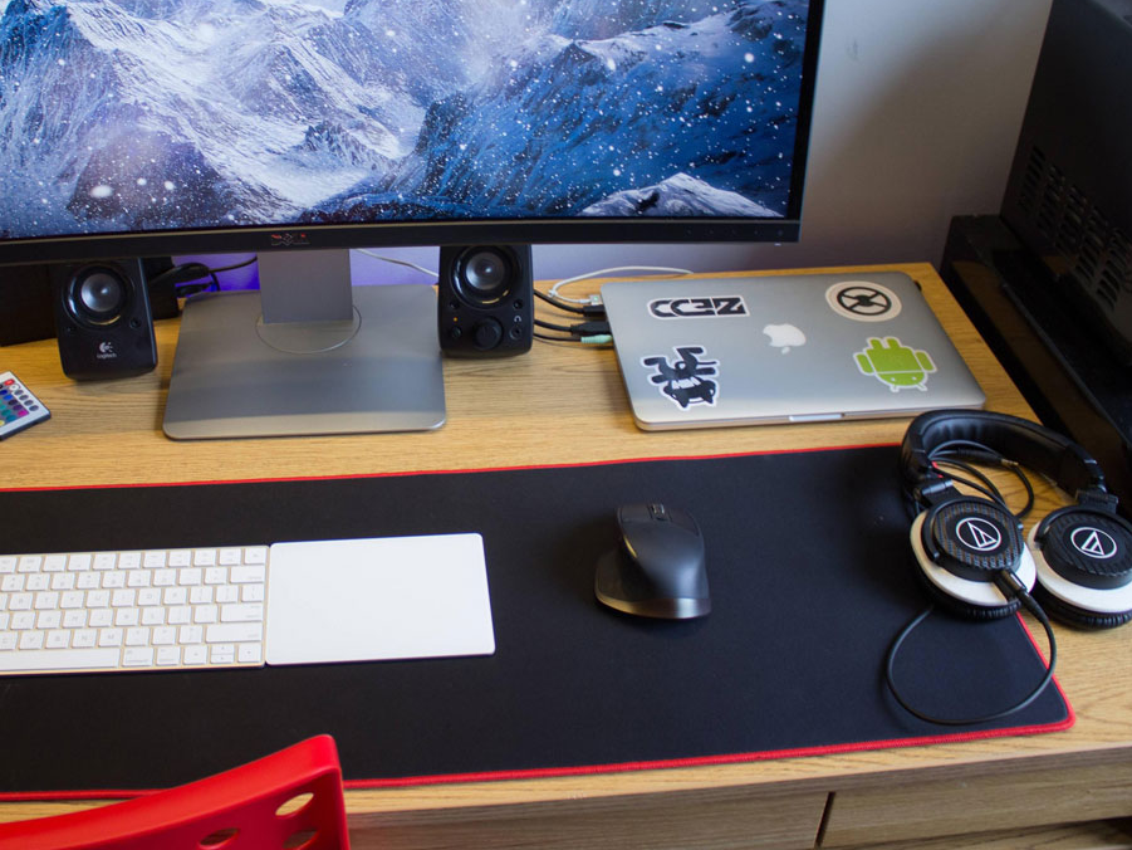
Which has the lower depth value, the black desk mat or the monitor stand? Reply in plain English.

The black desk mat, I think.

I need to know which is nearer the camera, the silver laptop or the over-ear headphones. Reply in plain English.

I'd say the over-ear headphones.

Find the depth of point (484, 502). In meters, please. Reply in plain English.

Depth: 1.21 metres.

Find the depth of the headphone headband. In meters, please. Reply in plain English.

Looks like 1.25 metres.

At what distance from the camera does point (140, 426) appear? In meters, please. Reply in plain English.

I'd say 1.31 metres.

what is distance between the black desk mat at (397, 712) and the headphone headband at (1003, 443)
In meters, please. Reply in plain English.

They're about 0.57 metres apart.

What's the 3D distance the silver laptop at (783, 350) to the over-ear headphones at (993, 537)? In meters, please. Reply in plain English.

About 0.29 metres apart.

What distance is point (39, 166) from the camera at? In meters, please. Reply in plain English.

Close to 1.21 metres.

